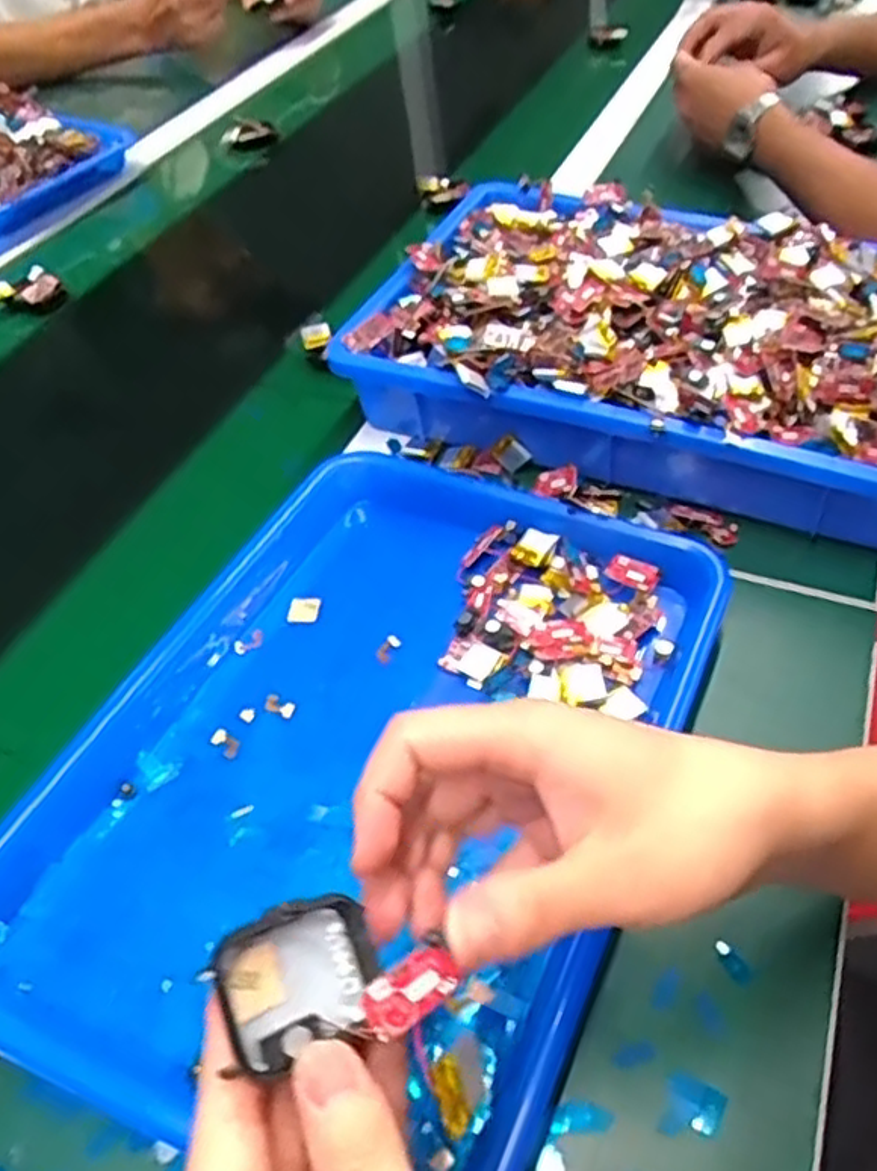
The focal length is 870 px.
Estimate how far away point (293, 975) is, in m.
0.228
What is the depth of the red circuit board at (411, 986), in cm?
24.1
